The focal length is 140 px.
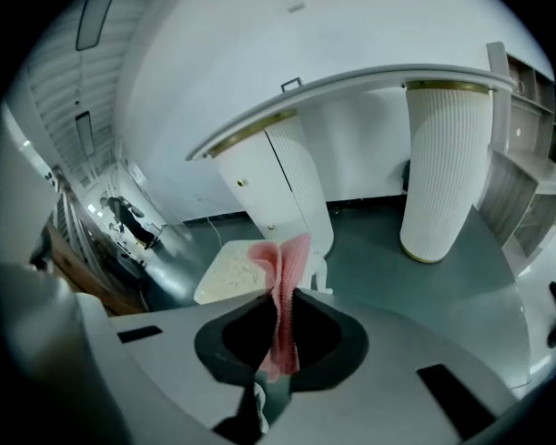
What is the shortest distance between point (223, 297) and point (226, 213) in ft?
4.707

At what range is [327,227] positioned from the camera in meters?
0.689

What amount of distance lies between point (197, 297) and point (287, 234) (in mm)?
403

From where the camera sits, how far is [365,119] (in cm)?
52.7

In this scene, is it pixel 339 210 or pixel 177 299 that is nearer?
pixel 339 210

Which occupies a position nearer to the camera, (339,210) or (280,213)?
(280,213)

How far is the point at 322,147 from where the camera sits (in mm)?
725

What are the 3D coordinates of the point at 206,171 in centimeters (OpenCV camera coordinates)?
(-73.0, -51.1, 125.4)

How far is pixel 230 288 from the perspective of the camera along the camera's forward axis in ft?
1.111

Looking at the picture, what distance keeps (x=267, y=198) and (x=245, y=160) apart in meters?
0.151

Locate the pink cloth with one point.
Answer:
(285, 292)

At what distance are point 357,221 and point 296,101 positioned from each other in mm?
814

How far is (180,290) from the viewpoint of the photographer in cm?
121.0

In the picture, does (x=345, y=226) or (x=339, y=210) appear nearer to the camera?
(x=345, y=226)

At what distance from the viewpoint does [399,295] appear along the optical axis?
438 mm

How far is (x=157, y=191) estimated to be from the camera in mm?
2054

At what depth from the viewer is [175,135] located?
105.1 cm

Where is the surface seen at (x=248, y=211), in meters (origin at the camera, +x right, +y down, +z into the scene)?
(-0.122, -0.045, 0.565)
